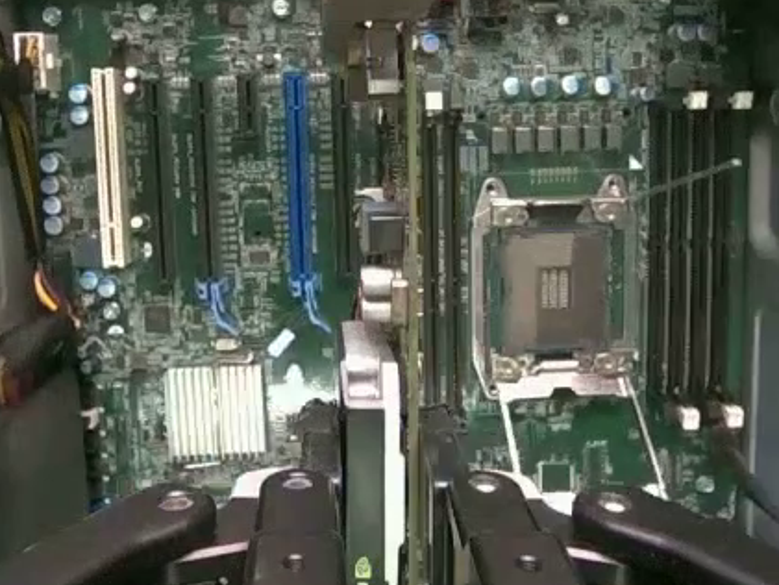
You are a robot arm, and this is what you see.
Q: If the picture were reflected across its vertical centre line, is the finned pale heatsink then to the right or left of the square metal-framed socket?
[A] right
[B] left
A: A
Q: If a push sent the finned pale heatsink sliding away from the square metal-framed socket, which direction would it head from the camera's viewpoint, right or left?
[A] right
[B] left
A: B
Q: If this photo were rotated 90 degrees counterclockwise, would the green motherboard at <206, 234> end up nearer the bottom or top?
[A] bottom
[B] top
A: A
